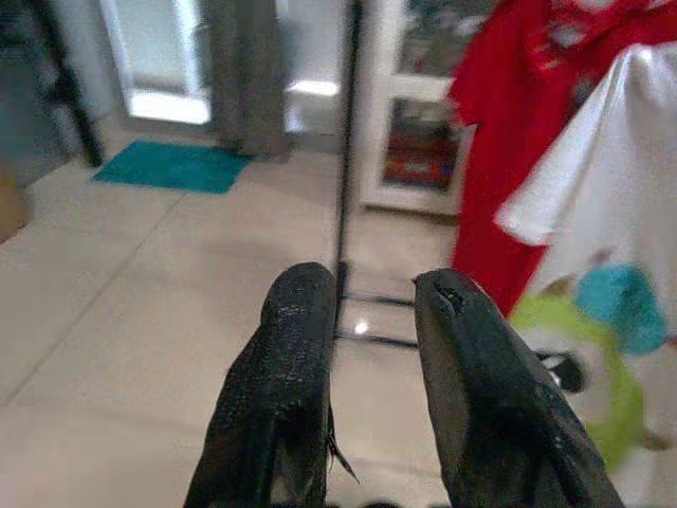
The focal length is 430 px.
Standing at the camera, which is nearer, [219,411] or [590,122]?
[219,411]

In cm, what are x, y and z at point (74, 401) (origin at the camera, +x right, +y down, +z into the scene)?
(-56.9, 31.0, 88.9)

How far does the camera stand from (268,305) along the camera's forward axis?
0.265 feet

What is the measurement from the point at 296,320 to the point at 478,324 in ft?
0.10

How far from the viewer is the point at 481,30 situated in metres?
0.79

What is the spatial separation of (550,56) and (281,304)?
2.478ft

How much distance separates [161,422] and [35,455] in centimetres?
22.7

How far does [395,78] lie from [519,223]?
2.941ft

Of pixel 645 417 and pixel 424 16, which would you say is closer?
pixel 645 417

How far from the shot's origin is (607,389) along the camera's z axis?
45.8 cm

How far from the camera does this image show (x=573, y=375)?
480 mm

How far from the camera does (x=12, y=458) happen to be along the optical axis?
0.80 m

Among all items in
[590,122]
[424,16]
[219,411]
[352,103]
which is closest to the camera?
[219,411]

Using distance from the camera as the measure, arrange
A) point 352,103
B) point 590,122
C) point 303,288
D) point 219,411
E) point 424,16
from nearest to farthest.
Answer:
1. point 219,411
2. point 303,288
3. point 590,122
4. point 352,103
5. point 424,16

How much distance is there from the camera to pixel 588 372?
0.47 m

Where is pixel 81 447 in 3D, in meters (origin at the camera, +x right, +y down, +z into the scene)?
(-0.512, 0.375, 0.822)

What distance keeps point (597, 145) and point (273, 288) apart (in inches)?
15.06

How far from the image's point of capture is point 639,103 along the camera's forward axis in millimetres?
347

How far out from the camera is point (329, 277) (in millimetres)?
97

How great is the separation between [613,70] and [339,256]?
0.69 m

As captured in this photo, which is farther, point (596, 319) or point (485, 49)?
point (485, 49)

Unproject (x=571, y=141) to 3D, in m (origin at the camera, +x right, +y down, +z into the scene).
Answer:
(0.199, -0.099, 0.379)

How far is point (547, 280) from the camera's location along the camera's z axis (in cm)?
44.7
